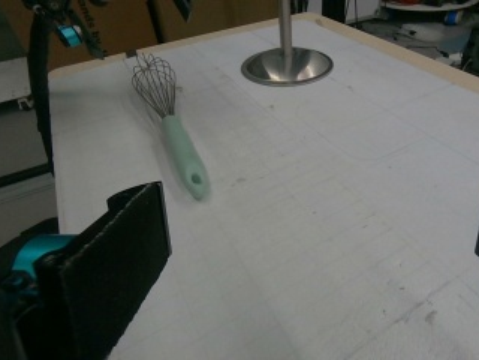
the pale green handle width estimate:
0.9 inches
the whisk seen at column 153, row 80 / the pale green handle seen at column 187, row 161 distance:
10.4 inches
